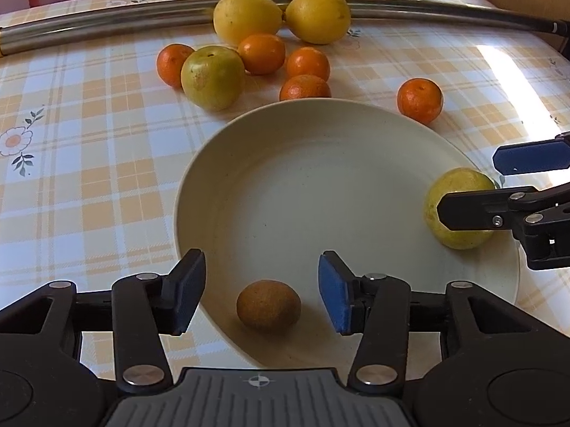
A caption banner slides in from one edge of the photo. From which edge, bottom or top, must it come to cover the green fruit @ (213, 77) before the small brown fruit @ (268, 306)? top
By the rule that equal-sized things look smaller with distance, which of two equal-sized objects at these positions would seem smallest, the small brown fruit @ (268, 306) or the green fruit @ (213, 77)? the green fruit
